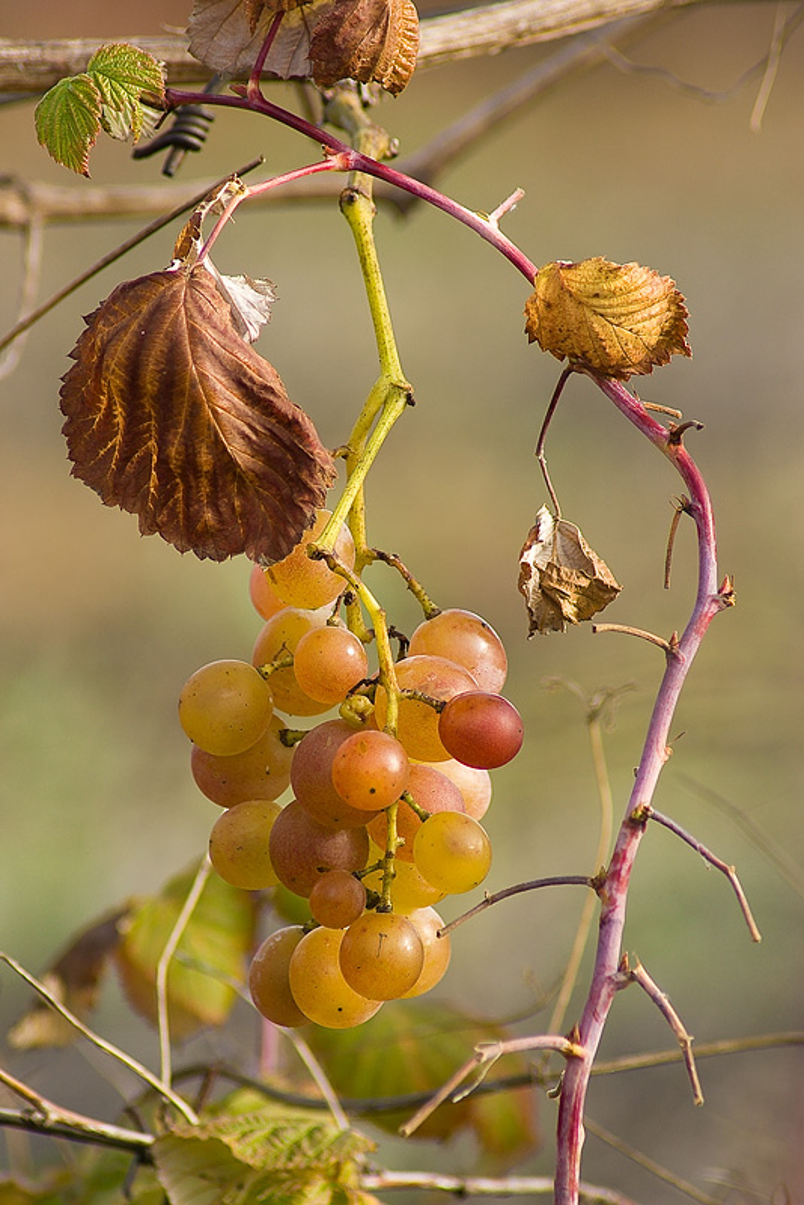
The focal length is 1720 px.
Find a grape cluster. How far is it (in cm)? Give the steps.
Location: (351, 787)
Edges: (324, 511), (356, 1021)
Size in pixels = √((356 − 324)² + (1021 − 511)²) = 511 px
Physical size ≈ 9.0 cm
Distance from the camera = focal length × physical size ÷ size in pixels = 1720 × 9.0 ÷ 511 = 30.3 cm
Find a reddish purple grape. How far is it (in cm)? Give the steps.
Location: (481, 729)
Edges: (441, 714), (520, 744)
Size in pixels = √((520 − 441)² + (744 − 714)²) = 85 px
Physical size ≈ 1.4 cm
Distance from the camera = focal length × physical size ÷ size in pixels = 1720 × 1.4 ÷ 85 = 28.3 cm
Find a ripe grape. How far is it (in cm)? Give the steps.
Location: (322, 776)
Edges: (315, 728), (333, 827)
Size in pixels = √((333 − 315)² + (827 − 728)²) = 101 px
Physical size ≈ 1.7 cm
Distance from the camera = focal length × physical size ÷ size in pixels = 1720 × 1.7 ÷ 101 = 29.0 cm
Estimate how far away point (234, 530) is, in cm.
29.1
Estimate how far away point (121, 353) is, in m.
0.288
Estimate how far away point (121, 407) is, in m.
0.292
